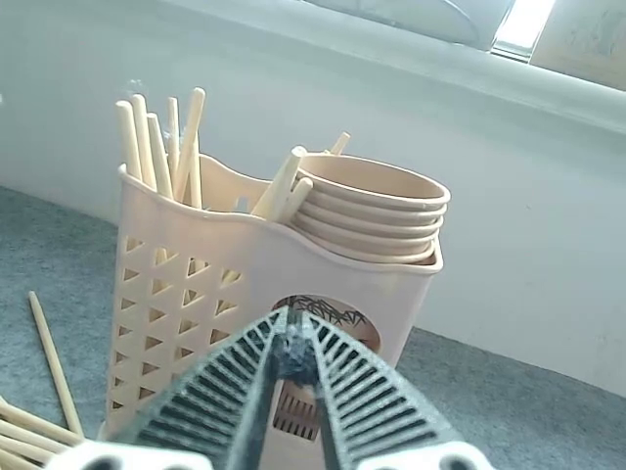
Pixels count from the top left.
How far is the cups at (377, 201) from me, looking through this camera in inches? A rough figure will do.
7

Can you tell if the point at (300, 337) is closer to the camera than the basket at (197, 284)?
Yes

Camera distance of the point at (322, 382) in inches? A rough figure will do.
4

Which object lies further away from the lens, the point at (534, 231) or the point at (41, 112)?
point at (41, 112)

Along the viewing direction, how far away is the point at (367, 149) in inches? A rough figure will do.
17

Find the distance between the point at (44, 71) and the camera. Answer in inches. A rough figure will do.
20

